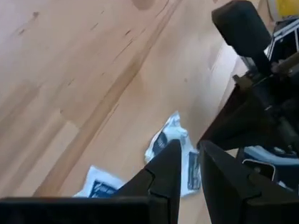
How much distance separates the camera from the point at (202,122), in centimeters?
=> 25.3 centimeters
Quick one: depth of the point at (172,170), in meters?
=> 0.072 meters
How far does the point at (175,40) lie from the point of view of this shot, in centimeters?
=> 20.7 centimeters
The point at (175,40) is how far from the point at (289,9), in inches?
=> 13.0 inches
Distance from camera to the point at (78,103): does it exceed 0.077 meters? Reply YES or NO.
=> YES
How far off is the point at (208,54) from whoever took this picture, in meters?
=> 0.255 meters
